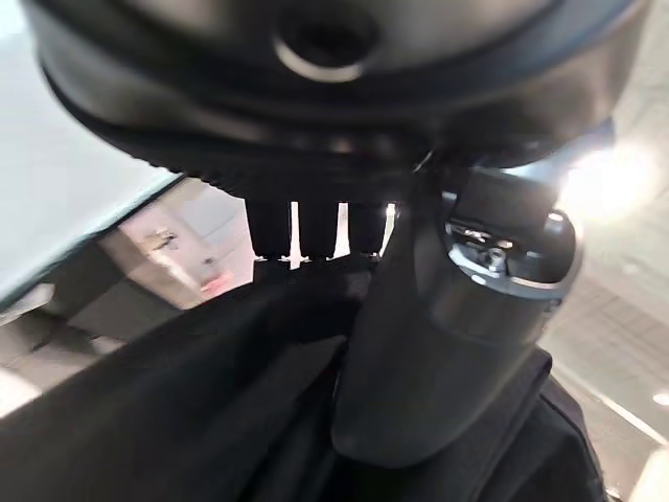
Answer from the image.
Is the spot at 319,178 at less than 14 cm from the camera?
A: Yes B: No
Answer: A
Nearer to camera: the spot at 70,152, or the spot at 412,460?
A: the spot at 70,152 B: the spot at 412,460
Answer: B
Which object lies further away from the lens, the spot at 235,32 or the spot at 528,394?
A: the spot at 528,394 B: the spot at 235,32
Answer: A
